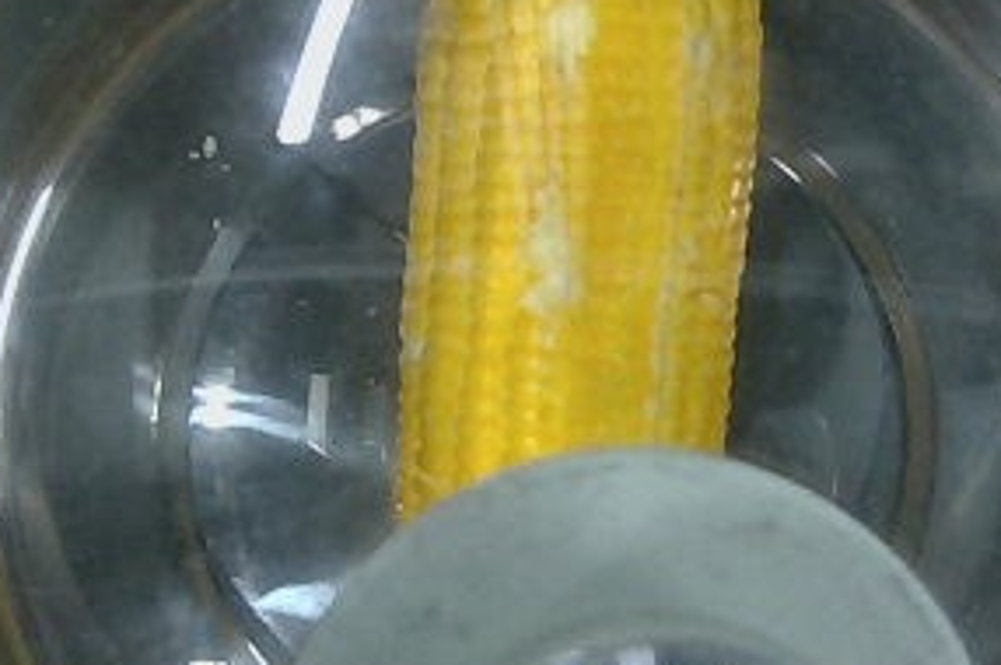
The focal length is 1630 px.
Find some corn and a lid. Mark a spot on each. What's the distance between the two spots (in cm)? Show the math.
Corn: at (589, 85), depth ≈ 22.5 cm
Lid: at (145, 40), depth ≈ 22.8 cm
Gap in the image plane ≈ 6.2 cm
Depth gap = 22.8 - 22.5 = 0.3 cm
Total distance = √(gap in the image plane² + depth gap²) = √(6.2² + 0.3²) = 6.2 cm
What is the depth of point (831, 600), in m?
0.145
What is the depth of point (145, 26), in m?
0.225
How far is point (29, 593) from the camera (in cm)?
25.0
